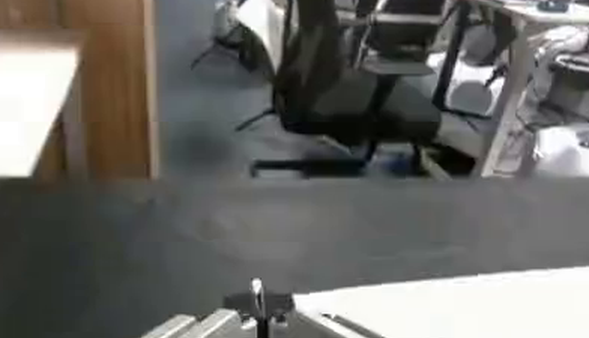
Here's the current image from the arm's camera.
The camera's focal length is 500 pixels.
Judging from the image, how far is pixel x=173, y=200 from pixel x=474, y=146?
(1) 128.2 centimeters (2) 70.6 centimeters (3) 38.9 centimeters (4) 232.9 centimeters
4
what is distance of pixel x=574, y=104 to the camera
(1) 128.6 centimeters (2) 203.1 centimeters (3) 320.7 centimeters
3
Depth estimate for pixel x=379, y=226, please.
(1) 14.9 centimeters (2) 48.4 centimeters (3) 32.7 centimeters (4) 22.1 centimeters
2
